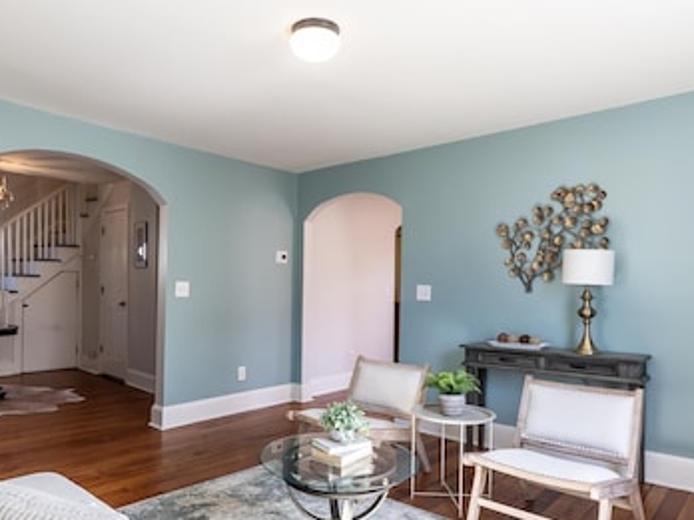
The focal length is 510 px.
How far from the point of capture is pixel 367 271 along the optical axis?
645 cm

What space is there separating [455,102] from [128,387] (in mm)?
4879

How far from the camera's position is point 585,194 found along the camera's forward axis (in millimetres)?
3719

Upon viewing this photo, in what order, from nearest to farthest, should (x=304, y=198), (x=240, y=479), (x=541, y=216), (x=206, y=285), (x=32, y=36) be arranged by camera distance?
(x=32, y=36) → (x=240, y=479) → (x=541, y=216) → (x=206, y=285) → (x=304, y=198)

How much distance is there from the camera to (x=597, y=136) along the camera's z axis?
3.71 metres

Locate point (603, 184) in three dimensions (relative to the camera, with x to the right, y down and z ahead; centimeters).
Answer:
(172, -50, 367)

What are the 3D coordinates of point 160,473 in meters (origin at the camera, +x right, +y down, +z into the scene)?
(-1.22, 1.38, 3.16)

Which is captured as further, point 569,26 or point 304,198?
point 304,198

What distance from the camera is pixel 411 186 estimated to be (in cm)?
461

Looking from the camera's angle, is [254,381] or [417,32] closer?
[417,32]

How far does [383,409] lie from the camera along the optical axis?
130 inches

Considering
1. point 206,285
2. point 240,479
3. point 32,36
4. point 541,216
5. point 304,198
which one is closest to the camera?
point 32,36

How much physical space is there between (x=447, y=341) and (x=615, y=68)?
7.44 ft

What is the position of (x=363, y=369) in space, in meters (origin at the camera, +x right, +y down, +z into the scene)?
(0.10, 0.77, 3.55)

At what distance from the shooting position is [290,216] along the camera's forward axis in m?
5.46

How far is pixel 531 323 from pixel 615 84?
65.4 inches

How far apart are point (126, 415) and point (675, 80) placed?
490cm

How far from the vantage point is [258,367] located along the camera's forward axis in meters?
5.07

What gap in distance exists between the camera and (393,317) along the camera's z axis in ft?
22.5

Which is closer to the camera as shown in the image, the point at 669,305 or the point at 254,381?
the point at 669,305

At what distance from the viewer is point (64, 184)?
7.07 meters

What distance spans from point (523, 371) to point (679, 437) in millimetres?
954

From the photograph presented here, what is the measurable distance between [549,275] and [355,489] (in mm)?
2475
